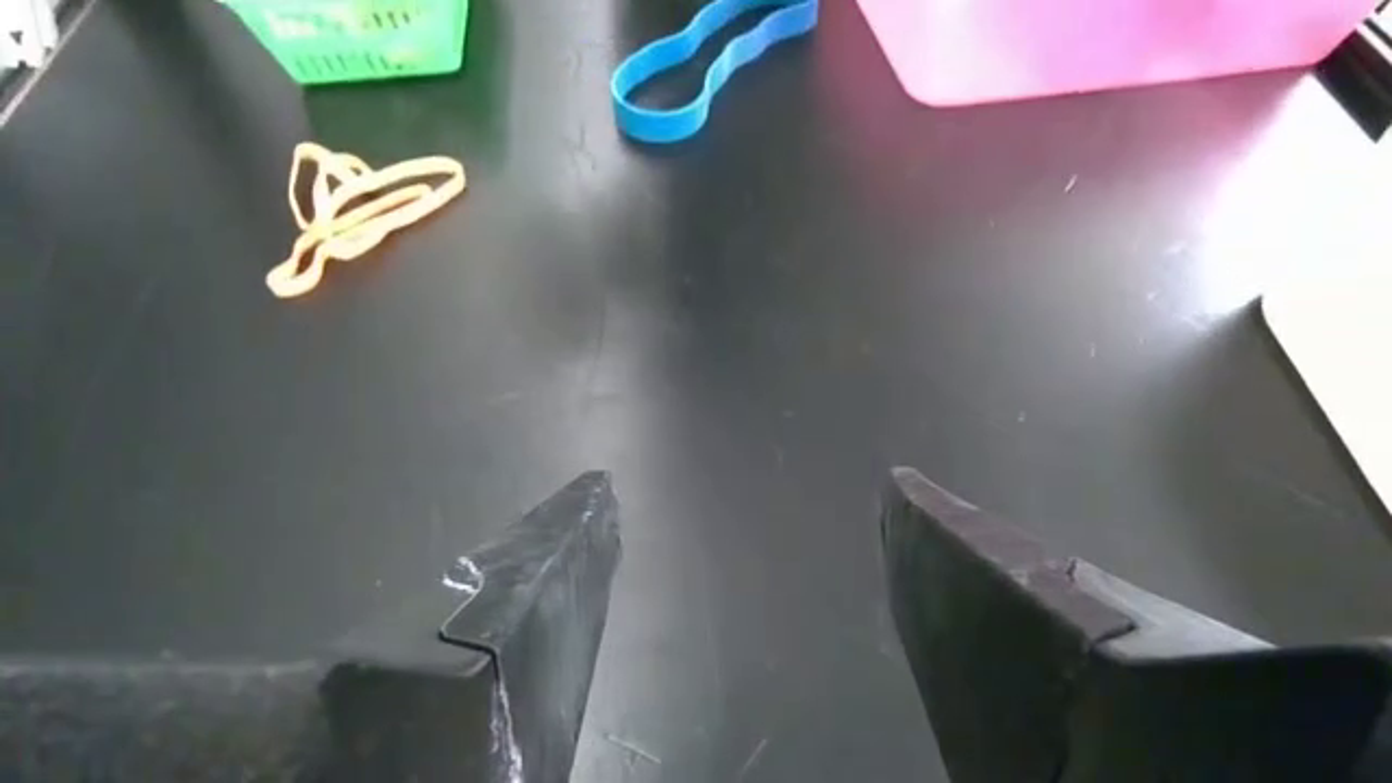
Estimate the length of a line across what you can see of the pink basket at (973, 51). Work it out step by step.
True size ≈ 23.0 cm
Opposite edges: (886, 53), (1327, 53)
Size in pixels = 1327 − 886 = 441 px
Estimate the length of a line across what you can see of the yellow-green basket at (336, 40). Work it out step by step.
True size ≈ 9.8 cm
Opposite edges: (262, 42), (464, 42)
Size in pixels = 464 − 262 = 202 px
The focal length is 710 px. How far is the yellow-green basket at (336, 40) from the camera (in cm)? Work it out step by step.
Depth = focal length × true size ÷ size in pixels = 710 × 9.8 ÷ 202 = 34.4 cm
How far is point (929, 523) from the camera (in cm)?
8.6
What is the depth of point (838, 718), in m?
0.21
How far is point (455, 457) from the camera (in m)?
0.26
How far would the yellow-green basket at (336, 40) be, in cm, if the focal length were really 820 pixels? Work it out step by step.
Depth = focal length × true size ÷ size in pixels = 820 × 9.8 ÷ 202 = 39.8 cm
